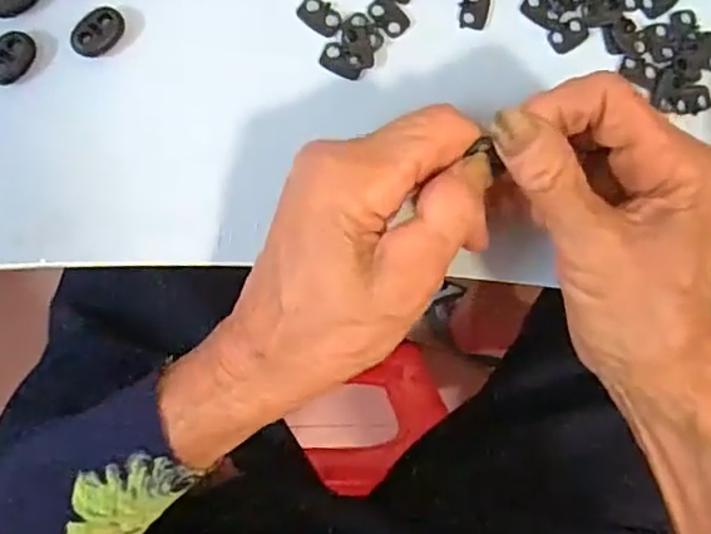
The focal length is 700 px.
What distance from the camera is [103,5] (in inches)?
10.64

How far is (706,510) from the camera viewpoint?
25.9 centimetres

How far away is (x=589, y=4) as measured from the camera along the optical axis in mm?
296

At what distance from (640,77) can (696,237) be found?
10.3 centimetres

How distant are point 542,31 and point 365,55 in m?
0.080

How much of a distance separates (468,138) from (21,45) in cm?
17.6

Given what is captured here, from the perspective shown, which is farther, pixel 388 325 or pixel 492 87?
pixel 492 87

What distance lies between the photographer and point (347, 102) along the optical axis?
287mm

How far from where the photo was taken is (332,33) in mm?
285

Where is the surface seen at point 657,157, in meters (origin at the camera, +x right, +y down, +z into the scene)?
(0.103, -0.038, 0.232)

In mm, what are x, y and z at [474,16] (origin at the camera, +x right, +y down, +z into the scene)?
(52, -110, 293)

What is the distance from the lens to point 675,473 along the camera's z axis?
0.261m

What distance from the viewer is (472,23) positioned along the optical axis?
0.293 m

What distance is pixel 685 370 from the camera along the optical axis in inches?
9.33

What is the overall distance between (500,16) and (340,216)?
0.135 metres

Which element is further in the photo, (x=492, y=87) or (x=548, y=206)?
(x=492, y=87)

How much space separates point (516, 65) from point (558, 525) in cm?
30.9

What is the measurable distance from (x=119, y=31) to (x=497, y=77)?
158mm

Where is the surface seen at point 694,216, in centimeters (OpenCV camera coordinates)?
(11.4, -1.7, 23.0)

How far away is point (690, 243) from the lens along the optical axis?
230mm

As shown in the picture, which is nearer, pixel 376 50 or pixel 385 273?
pixel 385 273
